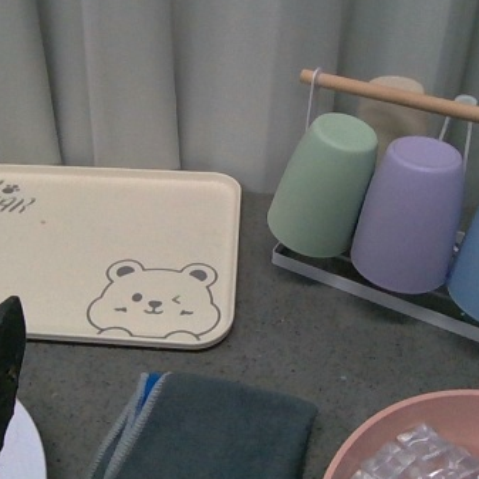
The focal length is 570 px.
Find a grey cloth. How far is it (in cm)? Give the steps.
Location: (201, 447)
Edges: (103, 445), (306, 445)
Apparent size = 306 - 103 = 203 px
Actual size ≈ 13.6 cm
Distance from the camera = focal length × actual size / apparent size = 570 × 13.6 / 203 = 38.2 cm
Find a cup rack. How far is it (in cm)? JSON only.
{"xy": [434, 306], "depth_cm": 48.4}
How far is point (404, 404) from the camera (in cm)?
30.1
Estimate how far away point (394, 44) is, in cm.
58.4
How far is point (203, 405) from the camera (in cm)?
39.5
